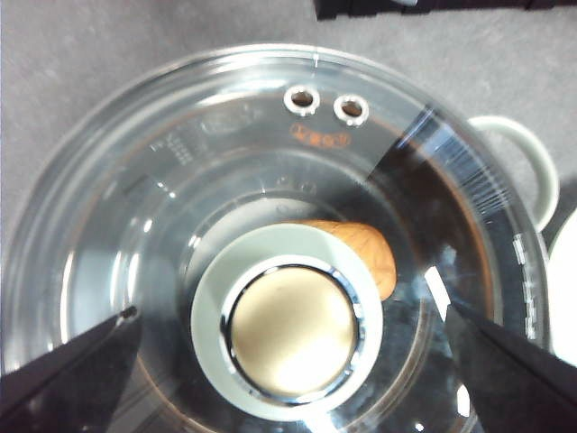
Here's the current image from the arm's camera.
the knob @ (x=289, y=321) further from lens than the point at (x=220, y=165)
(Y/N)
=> N
